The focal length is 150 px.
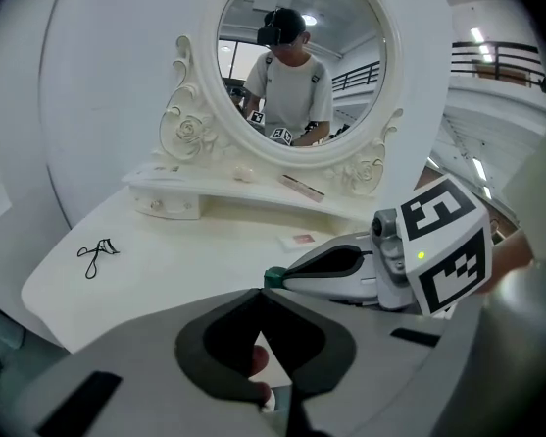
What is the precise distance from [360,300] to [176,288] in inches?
9.08

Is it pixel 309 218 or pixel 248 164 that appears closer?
pixel 248 164

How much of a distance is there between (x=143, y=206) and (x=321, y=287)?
37.4 cm

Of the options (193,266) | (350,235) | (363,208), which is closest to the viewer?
(350,235)

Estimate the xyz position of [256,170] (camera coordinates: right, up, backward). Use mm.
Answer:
(-43, 128, -380)

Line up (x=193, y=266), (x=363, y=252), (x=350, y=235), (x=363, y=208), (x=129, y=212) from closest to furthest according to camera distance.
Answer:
(x=363, y=252) → (x=350, y=235) → (x=193, y=266) → (x=129, y=212) → (x=363, y=208)

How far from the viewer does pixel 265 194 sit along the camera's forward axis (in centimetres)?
31.2

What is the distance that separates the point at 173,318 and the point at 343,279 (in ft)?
0.434

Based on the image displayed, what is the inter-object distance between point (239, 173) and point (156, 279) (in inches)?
10.59

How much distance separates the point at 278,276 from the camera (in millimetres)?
170

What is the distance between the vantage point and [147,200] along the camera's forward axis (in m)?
0.256

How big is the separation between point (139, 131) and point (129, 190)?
0.192 metres

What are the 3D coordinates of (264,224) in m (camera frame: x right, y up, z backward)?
(-0.022, -0.015, -0.379)

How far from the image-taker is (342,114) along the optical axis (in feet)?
12.405

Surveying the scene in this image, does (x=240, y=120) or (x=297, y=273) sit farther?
(x=240, y=120)

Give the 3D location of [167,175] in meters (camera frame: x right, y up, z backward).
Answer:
(-0.221, 0.092, -0.259)

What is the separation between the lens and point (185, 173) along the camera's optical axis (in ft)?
0.957

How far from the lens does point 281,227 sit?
38.9 centimetres

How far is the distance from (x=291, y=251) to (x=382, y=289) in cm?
23.1

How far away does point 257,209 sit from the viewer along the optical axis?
16.75 inches

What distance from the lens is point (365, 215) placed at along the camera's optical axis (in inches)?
14.84

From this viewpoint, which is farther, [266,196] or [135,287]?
[266,196]

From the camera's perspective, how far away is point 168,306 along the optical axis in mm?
156
